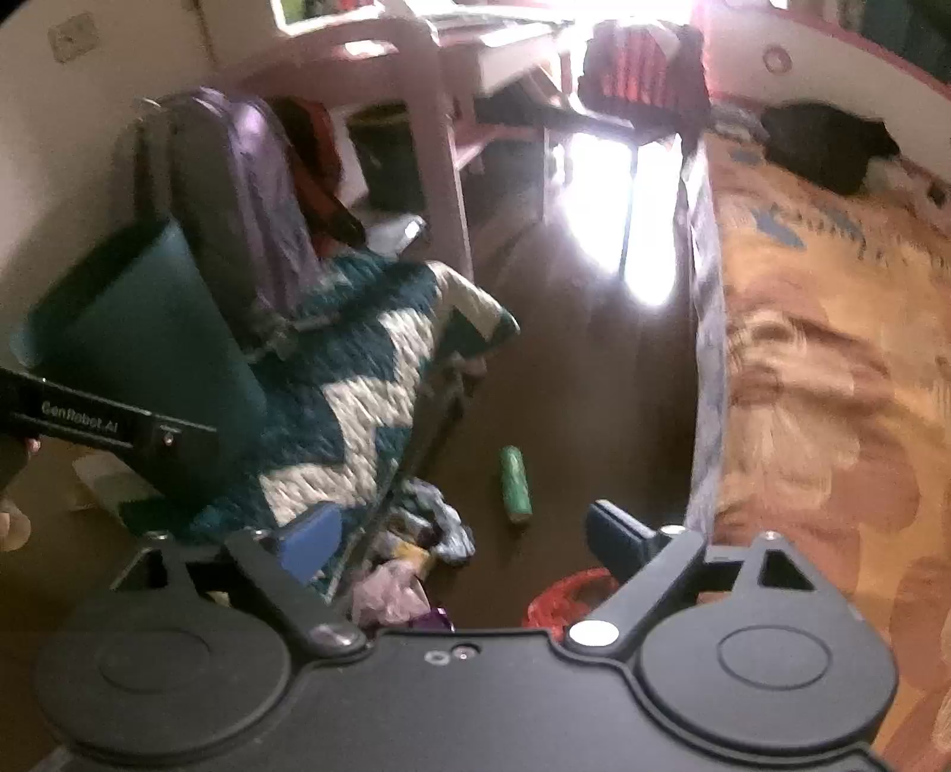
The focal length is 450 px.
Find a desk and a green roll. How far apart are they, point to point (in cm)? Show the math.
Desk: at (416, 119), depth: about 57.9 cm
Green roll: at (515, 484), depth: about 80.4 cm
Difference across the image: about 61.0 cm
Depth difference = 80.4 - 57.9 = 22.5 cm
Straight-line distance = sqrt(difference across the image^2 + depth difference^2) = sqrt(61.0^2 + 22.5^2) = 65.0 cm
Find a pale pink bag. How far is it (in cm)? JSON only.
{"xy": [387, 591], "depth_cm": 67.0}
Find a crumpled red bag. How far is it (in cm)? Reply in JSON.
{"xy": [565, 597], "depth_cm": 67.2}
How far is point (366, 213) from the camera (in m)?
1.071
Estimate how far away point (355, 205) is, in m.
1.104
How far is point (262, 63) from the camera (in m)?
0.546
